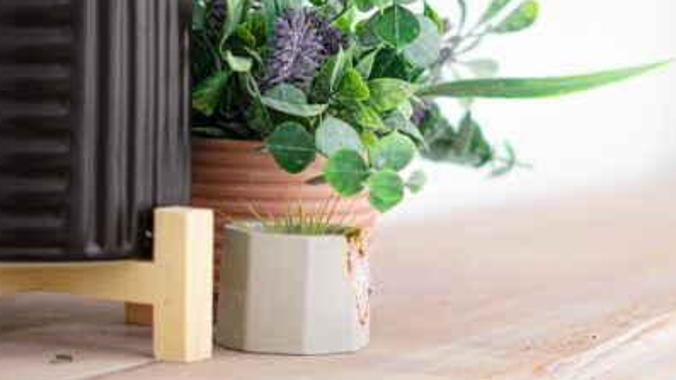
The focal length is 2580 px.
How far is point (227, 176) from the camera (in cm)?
115.7
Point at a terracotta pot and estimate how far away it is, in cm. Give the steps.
Pixel: (263, 188)
Endpoints: (193, 172), (375, 213)
Span in the image = sqrt((375 - 193)**2 + (213 - 172)**2) = 187 px
Real span ~ 8.3 cm
Distance from the camera = focal length * real span / span in the image = 2580 * 8.3 / 187 = 114.5 cm
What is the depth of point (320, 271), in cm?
110.5
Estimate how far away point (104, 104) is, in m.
1.054
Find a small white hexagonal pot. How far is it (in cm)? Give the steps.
Pixel: (292, 292)
Endpoints: (218, 288), (370, 297)
Span in the image = sqrt((370 - 218)**2 + (297 - 288)**2) = 152 px
Real span ~ 6.4 cm
Distance from the camera = focal length * real span / span in the image = 2580 * 6.4 / 152 = 108.6 cm
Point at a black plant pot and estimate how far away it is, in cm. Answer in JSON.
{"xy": [28, 89], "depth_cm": 104.3}
